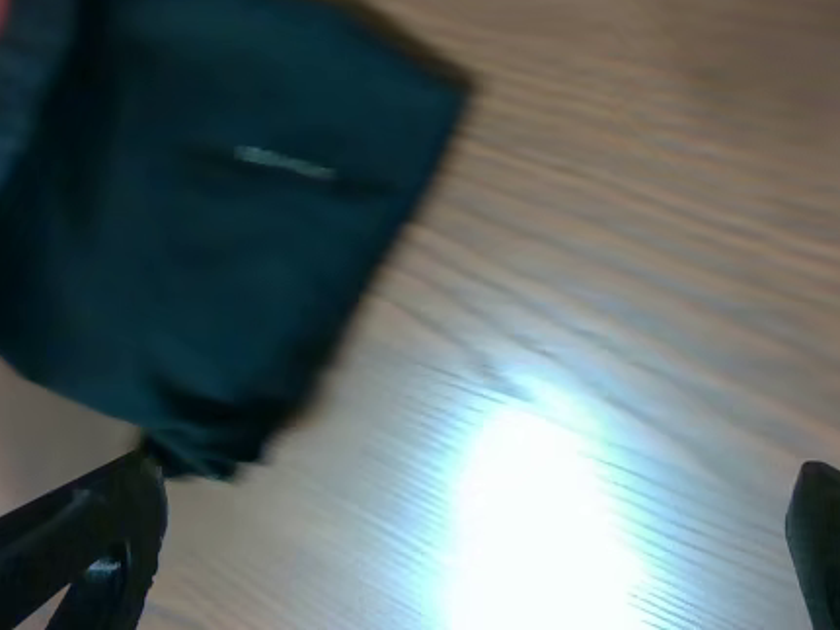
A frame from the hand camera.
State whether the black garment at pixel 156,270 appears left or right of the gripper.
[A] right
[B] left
B
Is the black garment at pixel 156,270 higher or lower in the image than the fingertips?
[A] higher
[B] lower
A
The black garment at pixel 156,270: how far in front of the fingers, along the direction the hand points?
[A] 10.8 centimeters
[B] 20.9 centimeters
B
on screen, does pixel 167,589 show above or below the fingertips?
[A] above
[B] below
B
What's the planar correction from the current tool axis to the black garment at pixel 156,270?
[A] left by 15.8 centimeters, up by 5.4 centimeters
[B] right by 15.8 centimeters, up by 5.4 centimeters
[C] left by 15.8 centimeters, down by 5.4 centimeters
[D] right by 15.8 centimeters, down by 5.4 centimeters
C
